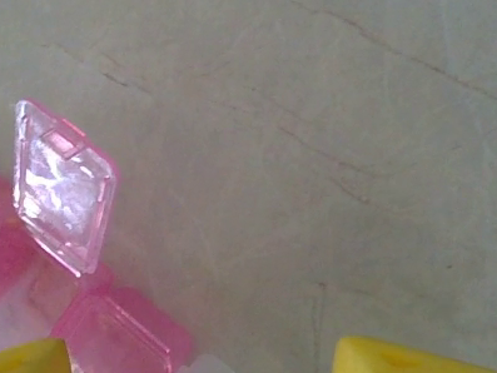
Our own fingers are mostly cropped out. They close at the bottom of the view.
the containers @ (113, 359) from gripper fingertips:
33 mm
